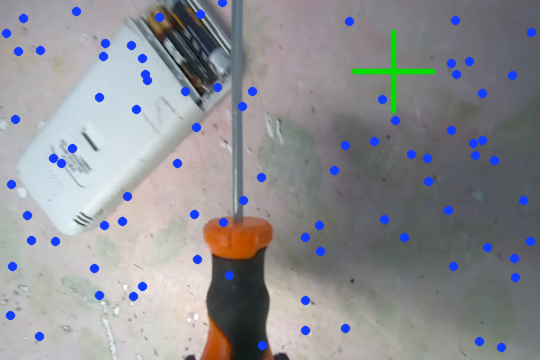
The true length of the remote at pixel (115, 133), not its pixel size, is 135 mm.
